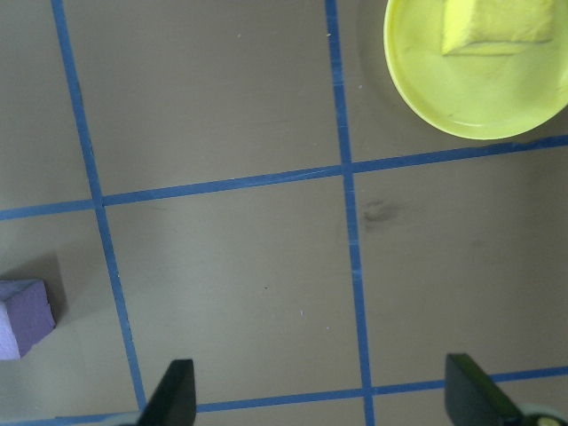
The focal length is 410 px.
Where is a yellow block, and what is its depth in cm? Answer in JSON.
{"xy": [480, 27], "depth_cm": 30.2}
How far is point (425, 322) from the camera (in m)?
0.42
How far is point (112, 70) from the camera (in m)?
0.38
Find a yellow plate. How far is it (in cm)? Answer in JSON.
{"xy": [470, 97], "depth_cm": 37.0}
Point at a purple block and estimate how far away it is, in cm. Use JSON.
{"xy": [27, 319], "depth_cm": 39.3}
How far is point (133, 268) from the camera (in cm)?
41.7
